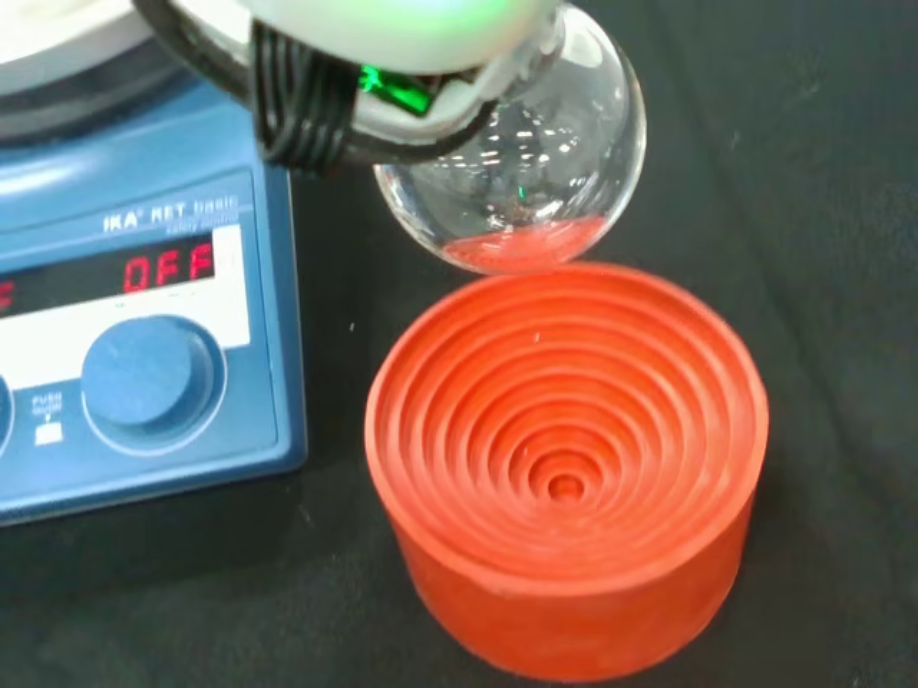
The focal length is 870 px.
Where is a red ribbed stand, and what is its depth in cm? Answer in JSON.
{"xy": [567, 472], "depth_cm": 23.5}
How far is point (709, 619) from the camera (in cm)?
22.3
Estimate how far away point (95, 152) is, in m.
0.295
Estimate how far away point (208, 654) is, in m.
0.235
